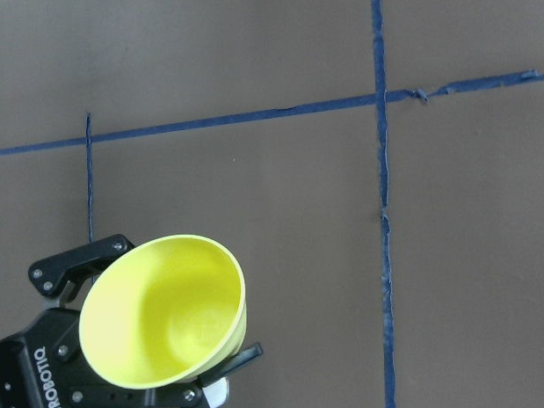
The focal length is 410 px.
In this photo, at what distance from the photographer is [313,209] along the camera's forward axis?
0.41 m

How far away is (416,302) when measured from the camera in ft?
1.22

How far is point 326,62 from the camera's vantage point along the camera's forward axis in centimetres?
40.4

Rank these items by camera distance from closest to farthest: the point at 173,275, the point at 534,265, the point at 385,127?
the point at 173,275 < the point at 534,265 < the point at 385,127

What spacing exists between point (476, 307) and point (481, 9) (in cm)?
25.4

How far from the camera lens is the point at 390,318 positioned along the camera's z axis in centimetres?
38.1

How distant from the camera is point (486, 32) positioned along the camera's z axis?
339 millimetres

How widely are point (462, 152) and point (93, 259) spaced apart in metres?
0.30

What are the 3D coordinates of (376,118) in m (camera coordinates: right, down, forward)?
(0.099, -0.081, 0.383)

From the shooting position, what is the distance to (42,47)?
601mm

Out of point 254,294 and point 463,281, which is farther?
point 254,294

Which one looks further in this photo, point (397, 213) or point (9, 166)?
point (9, 166)

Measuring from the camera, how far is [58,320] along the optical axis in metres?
0.25

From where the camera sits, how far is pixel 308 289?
1.372 ft

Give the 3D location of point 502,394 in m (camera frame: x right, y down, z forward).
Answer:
(0.195, 0.161, 0.341)

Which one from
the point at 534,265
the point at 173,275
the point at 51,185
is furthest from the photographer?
the point at 51,185

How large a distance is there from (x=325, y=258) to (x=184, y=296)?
18.0cm

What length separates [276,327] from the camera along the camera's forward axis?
0.44m

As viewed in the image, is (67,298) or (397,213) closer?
(67,298)

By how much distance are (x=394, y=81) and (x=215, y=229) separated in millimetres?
247

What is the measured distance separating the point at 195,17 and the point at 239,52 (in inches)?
3.07

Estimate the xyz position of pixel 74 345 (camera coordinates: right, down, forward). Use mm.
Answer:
(-119, 85, 246)

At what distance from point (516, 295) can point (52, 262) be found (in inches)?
13.84
